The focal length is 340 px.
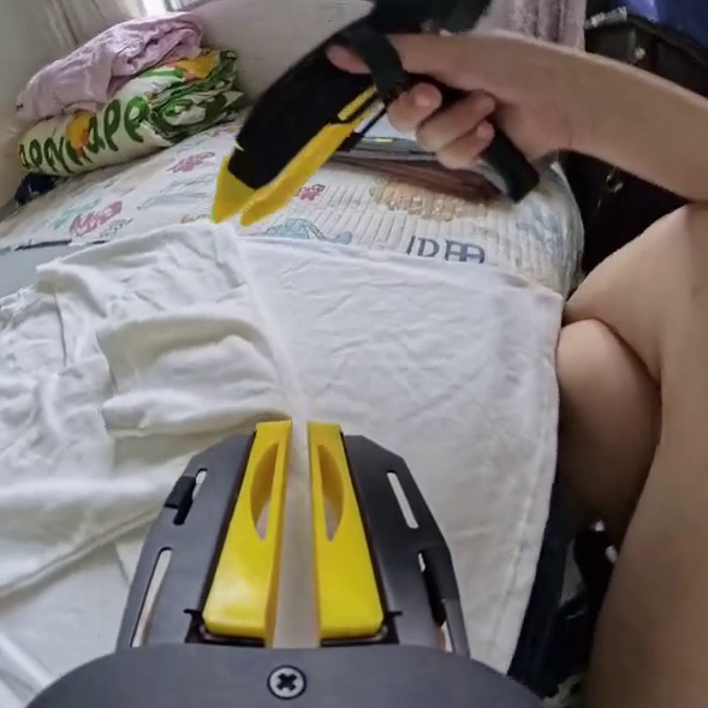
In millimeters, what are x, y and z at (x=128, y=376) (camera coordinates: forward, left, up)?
(295, 229, -15)

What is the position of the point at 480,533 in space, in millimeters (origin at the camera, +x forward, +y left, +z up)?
(218, -98, -126)

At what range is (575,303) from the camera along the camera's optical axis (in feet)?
1.394

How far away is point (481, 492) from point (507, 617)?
0.097 m

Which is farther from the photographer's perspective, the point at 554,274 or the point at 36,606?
the point at 554,274

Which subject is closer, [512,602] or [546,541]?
[512,602]

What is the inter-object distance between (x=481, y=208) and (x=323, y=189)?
280mm

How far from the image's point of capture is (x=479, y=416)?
0.278 meters

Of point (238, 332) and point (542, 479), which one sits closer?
point (542, 479)

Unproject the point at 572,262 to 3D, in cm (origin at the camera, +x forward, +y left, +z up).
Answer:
(56.4, -40.8, 18.3)

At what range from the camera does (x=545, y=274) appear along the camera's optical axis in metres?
0.454

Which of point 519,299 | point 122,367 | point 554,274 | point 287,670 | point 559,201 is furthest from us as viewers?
point 559,201

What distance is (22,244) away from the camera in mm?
782

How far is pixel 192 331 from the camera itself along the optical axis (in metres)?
0.312

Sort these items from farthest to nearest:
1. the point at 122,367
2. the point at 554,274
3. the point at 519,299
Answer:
the point at 554,274
the point at 519,299
the point at 122,367

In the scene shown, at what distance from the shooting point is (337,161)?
2.282 feet

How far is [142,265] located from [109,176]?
3.682ft

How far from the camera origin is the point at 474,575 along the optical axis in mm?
198

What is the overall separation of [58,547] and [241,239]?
43.6cm

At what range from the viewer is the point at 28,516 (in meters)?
0.180

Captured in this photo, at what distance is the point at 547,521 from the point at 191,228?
58.8 cm

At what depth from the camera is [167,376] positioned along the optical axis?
286mm

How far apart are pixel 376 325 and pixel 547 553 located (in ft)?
0.856
